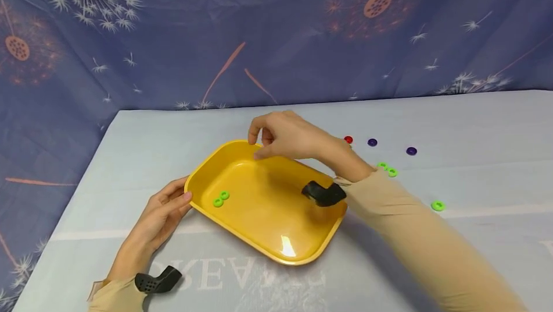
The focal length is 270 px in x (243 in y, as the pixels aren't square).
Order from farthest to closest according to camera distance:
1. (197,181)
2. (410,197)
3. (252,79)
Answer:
(252,79), (197,181), (410,197)

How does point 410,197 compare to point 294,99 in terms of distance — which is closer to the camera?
point 410,197

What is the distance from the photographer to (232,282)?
0.401m

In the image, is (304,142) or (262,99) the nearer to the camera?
(304,142)

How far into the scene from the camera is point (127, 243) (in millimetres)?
380

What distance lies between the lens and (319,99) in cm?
62.8

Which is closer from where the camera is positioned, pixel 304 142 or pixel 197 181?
pixel 304 142

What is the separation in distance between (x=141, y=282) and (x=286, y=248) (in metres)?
0.210

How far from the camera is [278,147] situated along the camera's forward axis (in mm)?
343

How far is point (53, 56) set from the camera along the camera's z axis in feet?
1.520

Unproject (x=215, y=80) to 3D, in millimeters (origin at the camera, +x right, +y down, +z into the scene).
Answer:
(-124, -171, 538)

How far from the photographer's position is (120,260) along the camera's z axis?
37.2 centimetres

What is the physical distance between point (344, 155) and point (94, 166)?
19.98 inches

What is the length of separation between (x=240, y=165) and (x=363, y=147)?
0.802ft

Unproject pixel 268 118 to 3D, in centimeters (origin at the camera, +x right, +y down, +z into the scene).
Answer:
(-1.0, -5.5, 35.4)

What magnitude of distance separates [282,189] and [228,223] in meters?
0.115

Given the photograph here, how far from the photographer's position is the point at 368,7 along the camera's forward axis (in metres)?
0.412

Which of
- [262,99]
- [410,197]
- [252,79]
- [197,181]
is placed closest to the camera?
[410,197]

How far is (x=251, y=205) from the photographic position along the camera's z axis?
0.472 meters

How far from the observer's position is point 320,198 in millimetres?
356

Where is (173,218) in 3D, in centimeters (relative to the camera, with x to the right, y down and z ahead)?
(-17.2, 11.5, 44.1)

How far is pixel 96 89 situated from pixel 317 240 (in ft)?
1.840

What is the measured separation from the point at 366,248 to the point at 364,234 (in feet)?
0.077
